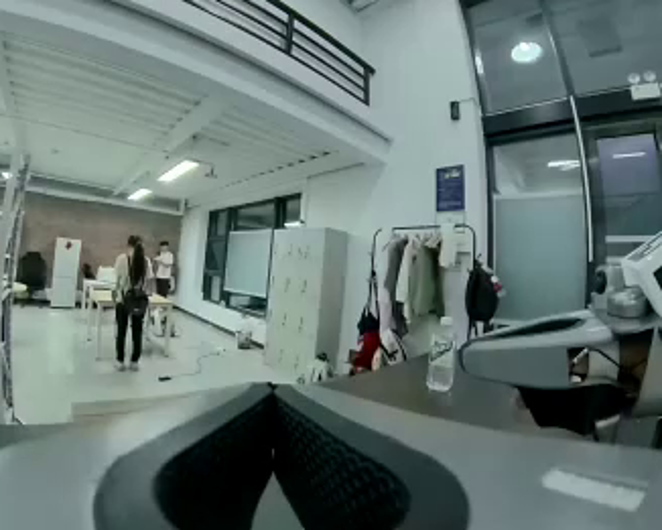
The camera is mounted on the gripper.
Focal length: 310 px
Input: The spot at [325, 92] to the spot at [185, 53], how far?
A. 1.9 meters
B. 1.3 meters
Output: B
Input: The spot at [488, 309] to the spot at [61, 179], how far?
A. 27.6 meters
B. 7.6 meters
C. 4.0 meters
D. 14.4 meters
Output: B
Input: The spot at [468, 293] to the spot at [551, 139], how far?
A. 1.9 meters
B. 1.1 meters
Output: A
